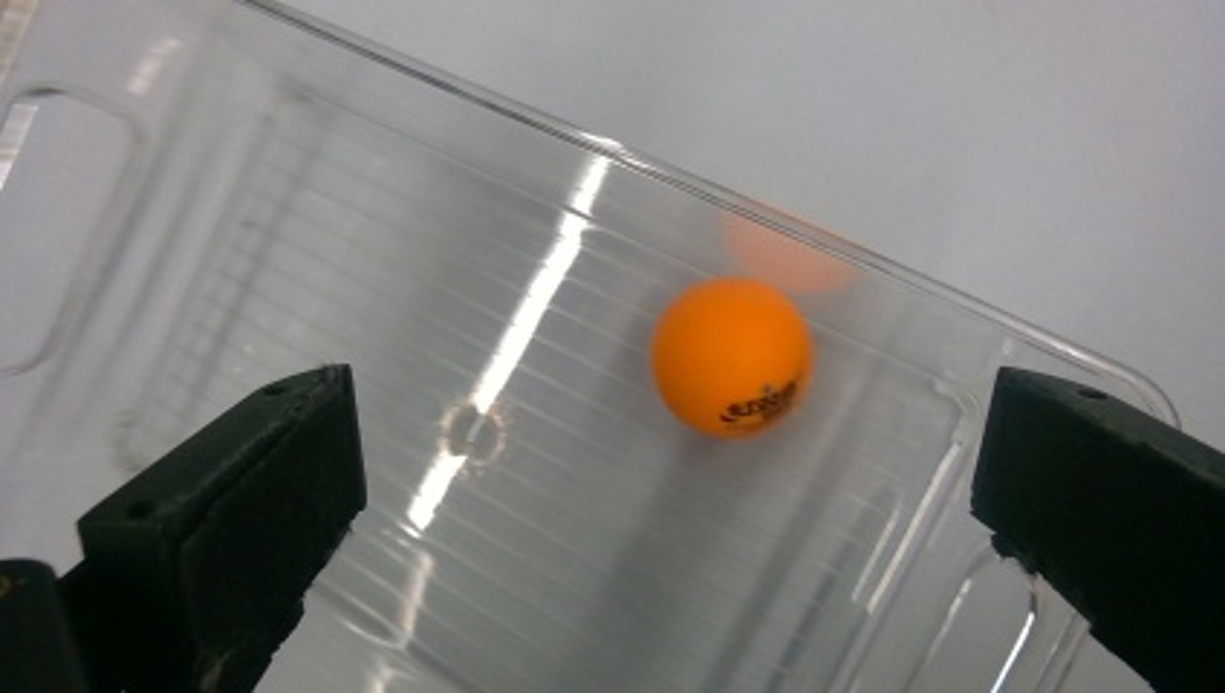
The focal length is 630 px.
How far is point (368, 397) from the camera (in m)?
0.211
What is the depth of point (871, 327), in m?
0.180
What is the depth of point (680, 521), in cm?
18.8
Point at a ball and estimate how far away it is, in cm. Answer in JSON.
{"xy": [729, 353], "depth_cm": 14.4}
